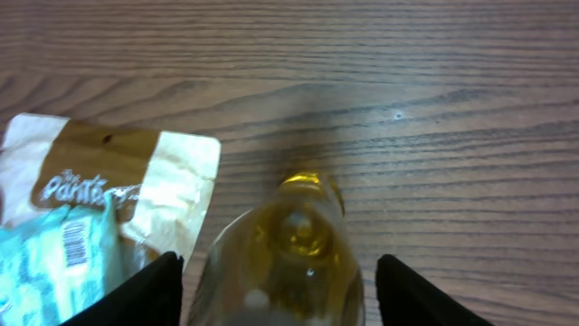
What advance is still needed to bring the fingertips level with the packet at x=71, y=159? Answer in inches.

~4.0 in

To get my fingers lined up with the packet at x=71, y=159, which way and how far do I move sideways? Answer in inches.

left: 5.7 in

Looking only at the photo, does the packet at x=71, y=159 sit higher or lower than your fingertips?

higher

